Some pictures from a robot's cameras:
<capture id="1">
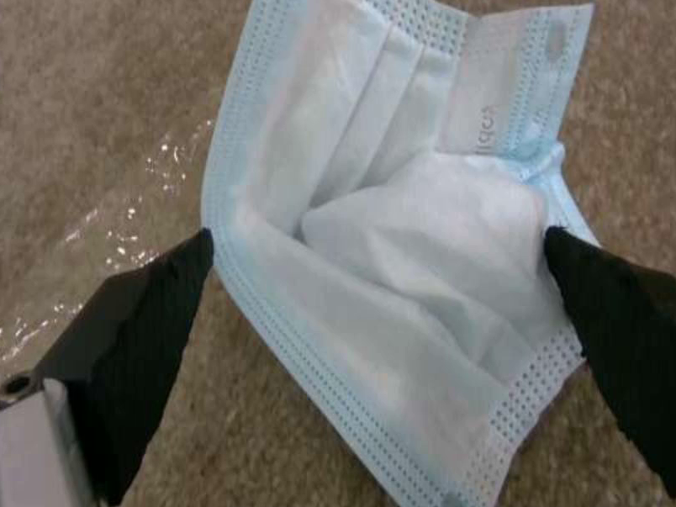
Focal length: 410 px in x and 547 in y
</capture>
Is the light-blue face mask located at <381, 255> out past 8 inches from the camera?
No.
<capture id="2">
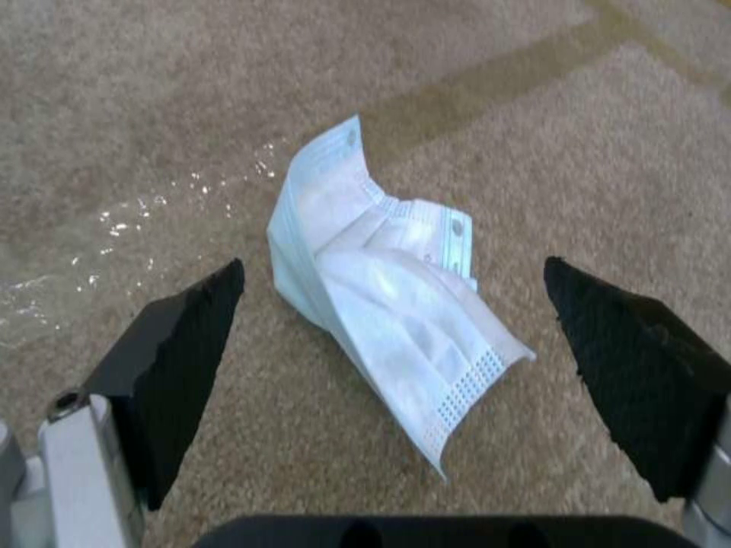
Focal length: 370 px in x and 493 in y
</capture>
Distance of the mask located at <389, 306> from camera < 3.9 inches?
No.
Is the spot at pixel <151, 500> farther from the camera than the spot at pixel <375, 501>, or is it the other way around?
The spot at pixel <375, 501>.
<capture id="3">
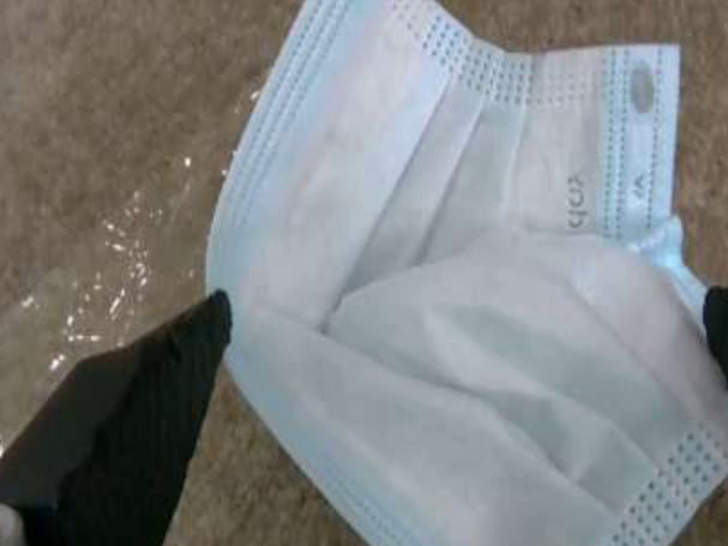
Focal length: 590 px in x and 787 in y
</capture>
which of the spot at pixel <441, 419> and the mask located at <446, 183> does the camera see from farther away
The mask located at <446, 183>.
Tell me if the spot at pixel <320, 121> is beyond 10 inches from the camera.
No.
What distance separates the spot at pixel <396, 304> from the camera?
5.5 inches.
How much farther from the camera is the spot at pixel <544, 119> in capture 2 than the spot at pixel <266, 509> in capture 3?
6.2 inches.
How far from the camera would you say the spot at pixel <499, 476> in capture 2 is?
6.0 inches.
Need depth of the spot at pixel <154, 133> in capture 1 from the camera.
6.9 inches.
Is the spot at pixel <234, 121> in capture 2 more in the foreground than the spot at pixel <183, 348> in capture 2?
No.
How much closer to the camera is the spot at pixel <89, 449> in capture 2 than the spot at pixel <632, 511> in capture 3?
2.0 inches.
